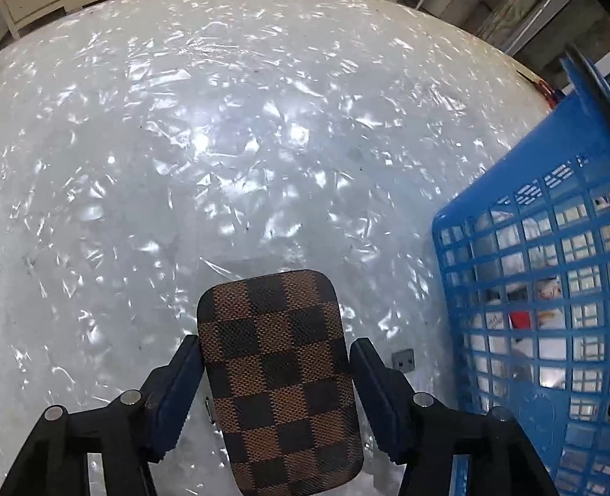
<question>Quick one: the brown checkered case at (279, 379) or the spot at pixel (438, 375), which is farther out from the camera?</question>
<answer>The spot at pixel (438, 375)</answer>
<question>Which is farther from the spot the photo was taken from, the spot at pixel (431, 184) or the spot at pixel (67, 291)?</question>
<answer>The spot at pixel (431, 184)</answer>
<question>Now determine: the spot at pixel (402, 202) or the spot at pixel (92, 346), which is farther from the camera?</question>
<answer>The spot at pixel (402, 202)</answer>
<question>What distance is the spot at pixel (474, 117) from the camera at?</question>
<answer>21.0 centimetres</answer>
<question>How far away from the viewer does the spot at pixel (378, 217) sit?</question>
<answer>15.4 centimetres</answer>
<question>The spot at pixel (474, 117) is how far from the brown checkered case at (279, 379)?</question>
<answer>26.4 centimetres</answer>
